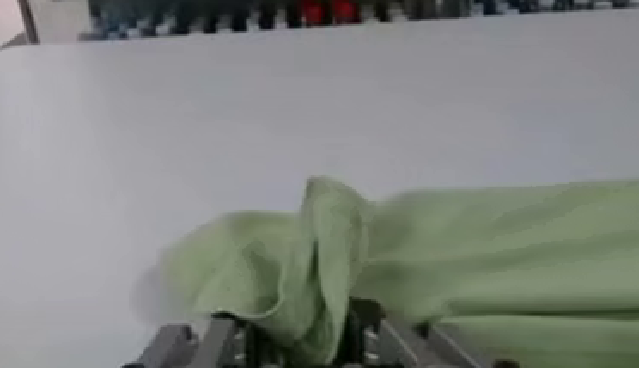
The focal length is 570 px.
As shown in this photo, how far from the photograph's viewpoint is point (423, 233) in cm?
29.1

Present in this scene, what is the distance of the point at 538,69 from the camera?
0.464m

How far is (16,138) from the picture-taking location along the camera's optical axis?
1.298ft

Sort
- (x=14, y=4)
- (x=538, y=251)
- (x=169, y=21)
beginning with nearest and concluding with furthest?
(x=538, y=251) < (x=169, y=21) < (x=14, y=4)

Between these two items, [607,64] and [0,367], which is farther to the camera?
[607,64]

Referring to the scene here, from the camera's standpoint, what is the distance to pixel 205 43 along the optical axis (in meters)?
0.555

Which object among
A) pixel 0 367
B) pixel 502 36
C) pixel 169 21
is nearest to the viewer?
pixel 0 367

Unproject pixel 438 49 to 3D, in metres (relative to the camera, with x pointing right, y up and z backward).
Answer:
(0.105, 0.121, -0.513)

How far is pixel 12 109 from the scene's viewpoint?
0.441 m

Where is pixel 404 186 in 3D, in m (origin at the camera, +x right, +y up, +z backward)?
(0.047, -0.001, -0.327)

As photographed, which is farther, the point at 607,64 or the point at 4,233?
the point at 607,64

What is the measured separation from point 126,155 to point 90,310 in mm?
145

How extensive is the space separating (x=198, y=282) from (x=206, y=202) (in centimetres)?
7.5

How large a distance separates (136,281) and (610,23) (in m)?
0.497

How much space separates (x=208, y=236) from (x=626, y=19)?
0.471 meters

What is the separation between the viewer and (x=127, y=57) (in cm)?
53.1

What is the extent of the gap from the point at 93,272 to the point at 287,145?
154mm

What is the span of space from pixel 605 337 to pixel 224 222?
0.179m

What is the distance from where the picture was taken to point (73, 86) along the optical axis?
47.3 centimetres

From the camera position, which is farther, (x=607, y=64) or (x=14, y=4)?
(x=14, y=4)

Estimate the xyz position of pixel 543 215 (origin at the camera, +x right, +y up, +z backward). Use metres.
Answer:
(0.111, -0.016, -0.291)

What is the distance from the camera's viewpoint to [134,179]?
344 mm

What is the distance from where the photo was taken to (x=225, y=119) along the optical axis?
1.346 feet
